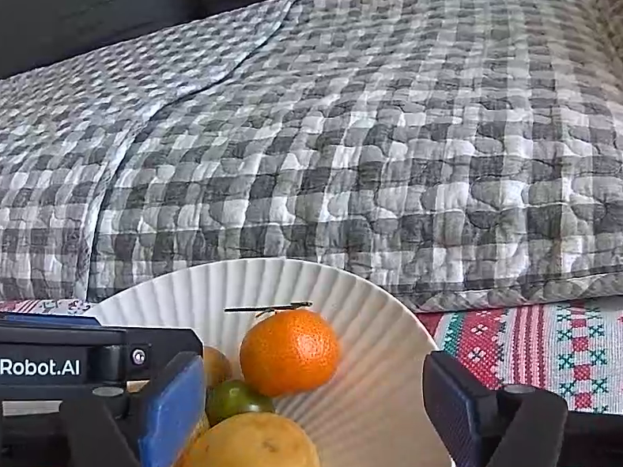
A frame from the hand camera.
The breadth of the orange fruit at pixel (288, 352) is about 39 millimeters.
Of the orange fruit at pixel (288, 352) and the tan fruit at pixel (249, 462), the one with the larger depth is the orange fruit.
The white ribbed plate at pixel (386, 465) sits 182 millimeters from the camera.
